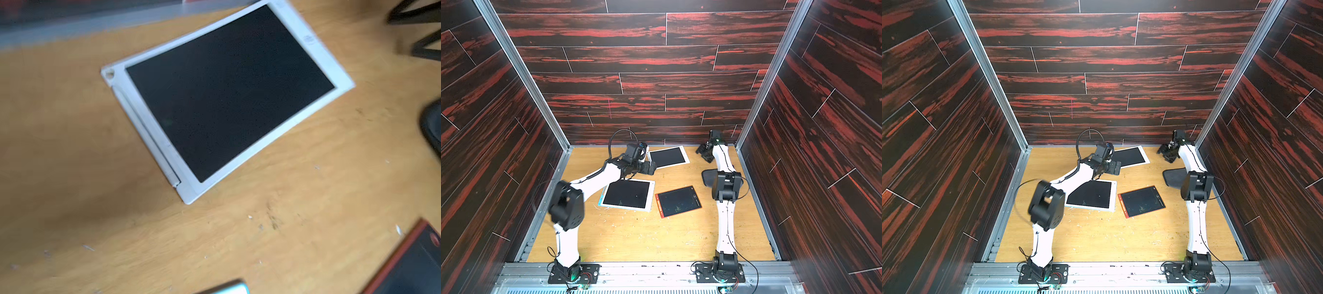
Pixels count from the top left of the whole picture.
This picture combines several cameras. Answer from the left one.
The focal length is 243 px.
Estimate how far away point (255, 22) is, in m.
0.310
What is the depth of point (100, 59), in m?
0.254
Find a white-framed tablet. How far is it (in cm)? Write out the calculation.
Location: (227, 89)
Edge pixels: (190, 33), (270, 144)
Apparent size = sqrt((270 - 190)^2 + (144 - 33)^2) = 137 px
True size ≈ 15.3 cm
Depth = focal length * true size / apparent size = 243 * 15.3 / 137 = 27.1 cm
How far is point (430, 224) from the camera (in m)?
0.273
